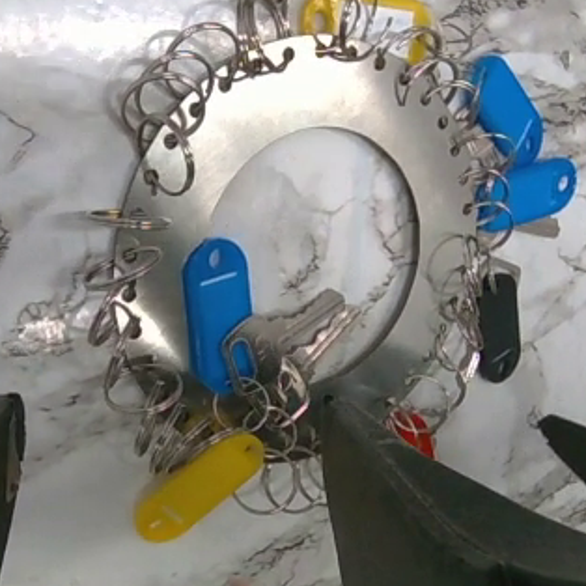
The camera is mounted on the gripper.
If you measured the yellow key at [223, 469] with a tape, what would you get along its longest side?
4.8 centimetres
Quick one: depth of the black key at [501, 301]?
28.6 centimetres
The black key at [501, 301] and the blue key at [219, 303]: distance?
13.0 centimetres
